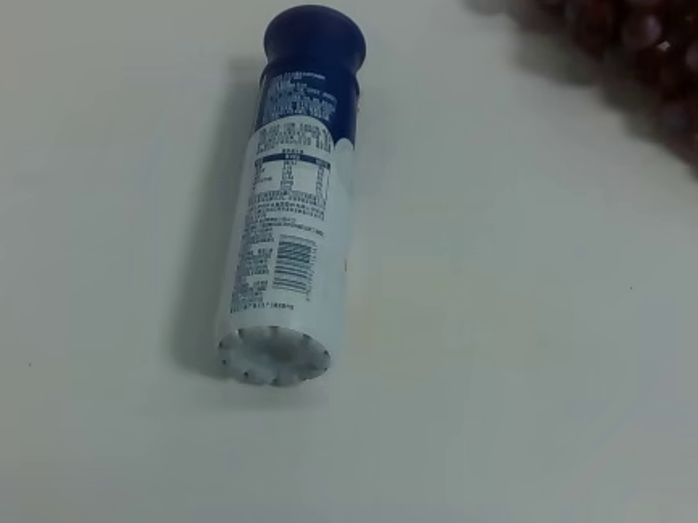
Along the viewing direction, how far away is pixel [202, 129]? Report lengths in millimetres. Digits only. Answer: 469
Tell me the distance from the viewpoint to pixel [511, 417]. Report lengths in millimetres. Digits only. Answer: 391
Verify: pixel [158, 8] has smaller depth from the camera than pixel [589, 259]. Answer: no
